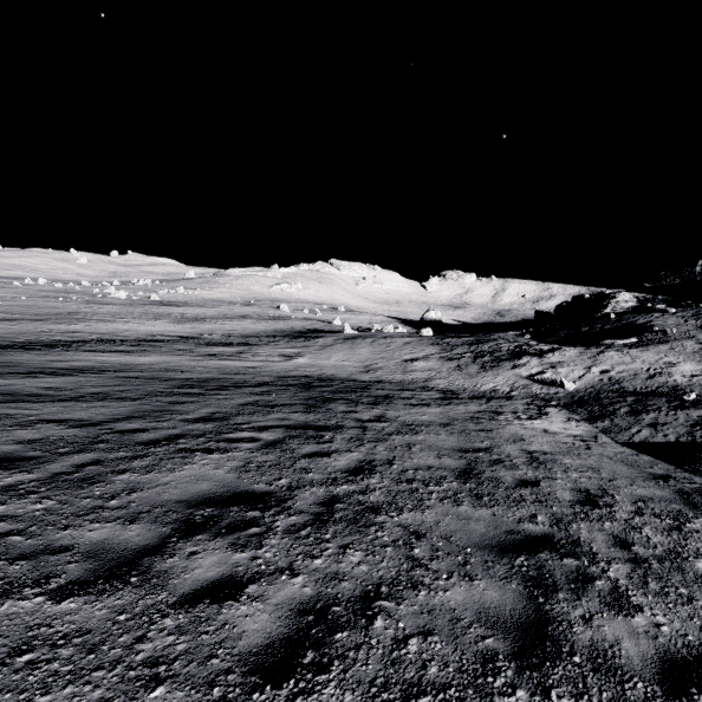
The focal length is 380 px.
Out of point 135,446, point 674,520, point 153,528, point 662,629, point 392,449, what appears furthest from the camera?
point 392,449

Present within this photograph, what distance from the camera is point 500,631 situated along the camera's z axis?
3423 millimetres

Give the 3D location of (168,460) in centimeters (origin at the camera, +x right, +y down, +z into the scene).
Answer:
(-325, 196, 683)

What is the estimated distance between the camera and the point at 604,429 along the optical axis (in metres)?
13.8

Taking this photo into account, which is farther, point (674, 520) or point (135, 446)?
point (135, 446)

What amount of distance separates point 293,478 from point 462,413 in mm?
8575

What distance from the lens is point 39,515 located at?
4.78m

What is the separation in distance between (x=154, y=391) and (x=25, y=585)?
9772 millimetres

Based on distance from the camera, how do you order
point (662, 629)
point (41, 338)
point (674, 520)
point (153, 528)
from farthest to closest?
point (41, 338) > point (674, 520) > point (153, 528) > point (662, 629)

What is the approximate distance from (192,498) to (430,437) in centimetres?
609

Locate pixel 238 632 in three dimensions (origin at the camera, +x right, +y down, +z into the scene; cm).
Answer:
(-95, 238, 322)

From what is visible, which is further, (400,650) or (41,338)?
(41,338)

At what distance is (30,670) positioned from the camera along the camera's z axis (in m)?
2.77

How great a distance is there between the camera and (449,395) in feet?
55.8

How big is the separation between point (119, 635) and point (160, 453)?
4363mm

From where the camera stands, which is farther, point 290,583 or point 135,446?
point 135,446

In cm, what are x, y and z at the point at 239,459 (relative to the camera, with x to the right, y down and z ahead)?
(-209, 204, 716)

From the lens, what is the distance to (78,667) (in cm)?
282

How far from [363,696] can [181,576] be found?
85.0 inches

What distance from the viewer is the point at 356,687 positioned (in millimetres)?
2795

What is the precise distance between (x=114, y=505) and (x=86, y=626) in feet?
7.34

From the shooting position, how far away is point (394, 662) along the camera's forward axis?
3026mm

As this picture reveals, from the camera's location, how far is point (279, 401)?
1258 cm
